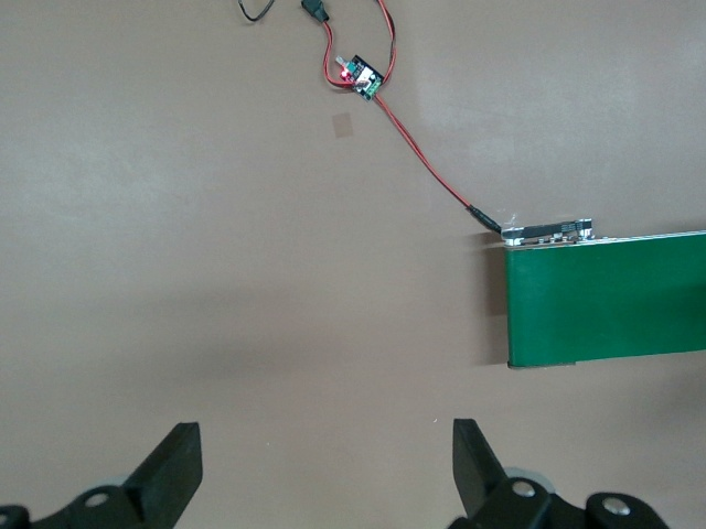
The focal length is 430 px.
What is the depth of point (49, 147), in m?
0.57
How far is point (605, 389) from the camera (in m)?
0.61
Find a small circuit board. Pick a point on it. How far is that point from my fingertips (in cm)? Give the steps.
Where the fingertips would meet: at (329, 430), depth: about 16.4 cm
Small circuit board: at (366, 77), depth: about 54.2 cm
Ahead = object depth - fingertip depth = 54.2 - 16.4 = 37.8 cm
Right of the fingertips: about 2.4 cm
Down from the fingertips: about -30.6 cm
Distance = sqrt(ahead^2 + right^2 + down^2) = sqrt(37.8^2 + 2.4^2 + (-30.6)^2) = 48.7 cm
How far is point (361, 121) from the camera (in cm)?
55.8
